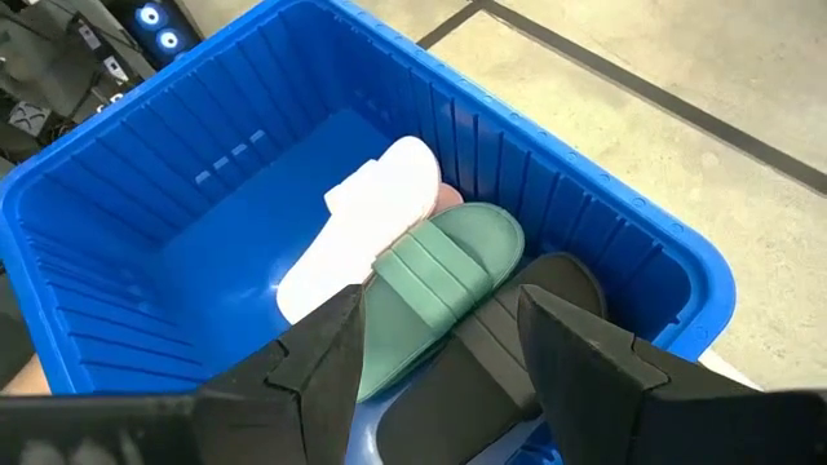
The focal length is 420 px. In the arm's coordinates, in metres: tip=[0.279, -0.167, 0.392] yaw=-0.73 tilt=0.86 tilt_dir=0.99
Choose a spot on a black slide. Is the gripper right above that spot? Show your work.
Black slide: at (469, 399)
Going straight down, the gripper lands at: (481, 407)
Gap right in the picture: about -0.010 m
Gap up in the picture: about 0.007 m
Picture right, in the arm's axes = (cos(yaw), sin(yaw)) = (cos(-0.73), sin(-0.73)) = (0.745, -0.667)
Picture up, in the arm's axes = (-sin(yaw), cos(yaw)) = (0.667, 0.745)
Move = gap right * picture right + gap up * picture up = -0.010 * (0.745, -0.667) + 0.007 * (0.667, 0.745) = (-0.003, 0.012) m
Target = tip + move = (0.279, -0.167) + (-0.003, 0.012) = (0.276, -0.155) m
Distance to move = sqrt((-0.003)^2 + 0.012^2) = 0.012 m
Lined up (within 0.02 m)? 0.012 < 0.02, so yes
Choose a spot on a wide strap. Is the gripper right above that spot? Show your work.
Wide strap: at (441, 282)
Going straight down, the gripper lands at: (481, 407)
Gap right in the picture: about -0.028 m
Gap up in the picture: about 0.105 m
Picture right, in the arm's axes = (cos(yaw), sin(yaw)) = (cos(-0.73), sin(-0.73)) = (0.745, -0.667)
Picture up, in the arm's axes = (-sin(yaw), cos(yaw)) = (0.667, 0.745)
Move = gap right * picture right + gap up * picture up = -0.028 * (0.745, -0.667) + 0.105 * (0.667, 0.745) = (0.049, 0.097) m
Target = tip + move = (0.279, -0.167) + (0.049, 0.097) = (0.328, -0.070) m
Distance to move = sqrt(0.049^2 + 0.097^2) = 0.109 m
Lined up (within 0.02 m)? 0.109 >= 0.02, so no
